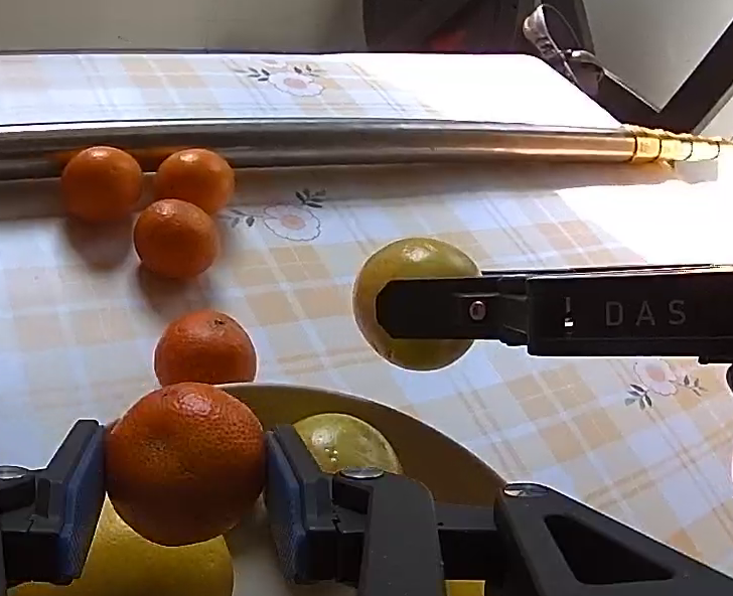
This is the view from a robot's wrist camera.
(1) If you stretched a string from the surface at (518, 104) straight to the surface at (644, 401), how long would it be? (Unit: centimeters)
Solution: 32.6 cm.
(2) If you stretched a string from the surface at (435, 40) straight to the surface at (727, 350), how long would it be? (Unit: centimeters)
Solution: 131.2 cm.
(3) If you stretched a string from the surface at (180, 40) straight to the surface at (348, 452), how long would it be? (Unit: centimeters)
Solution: 148.7 cm.
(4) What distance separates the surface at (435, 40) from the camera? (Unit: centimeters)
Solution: 137.7 cm.
